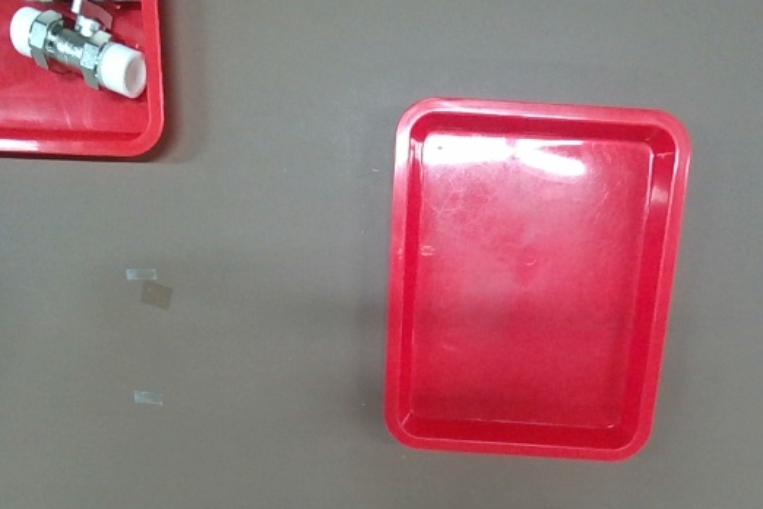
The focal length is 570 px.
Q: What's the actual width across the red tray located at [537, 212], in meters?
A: 0.263 m wide.
